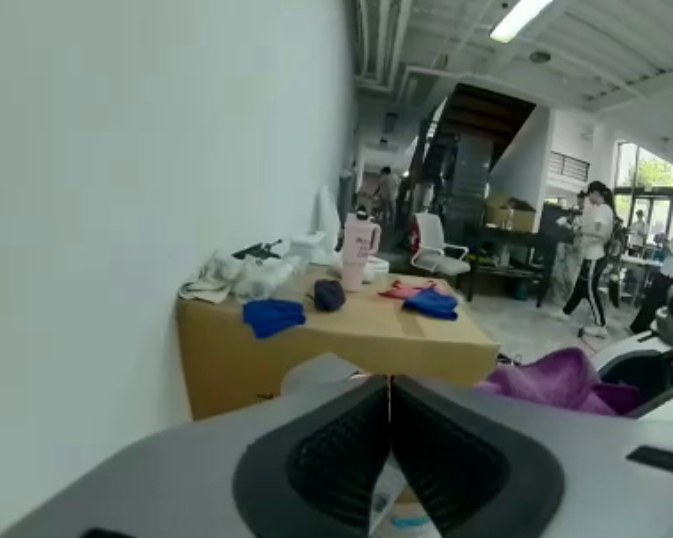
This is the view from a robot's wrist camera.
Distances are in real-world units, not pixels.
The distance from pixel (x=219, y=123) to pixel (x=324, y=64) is 121 cm.
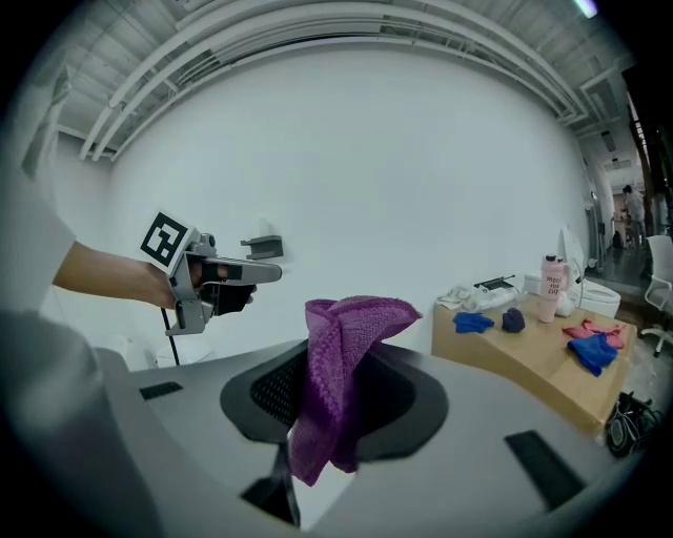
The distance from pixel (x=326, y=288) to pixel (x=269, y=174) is 60 cm.
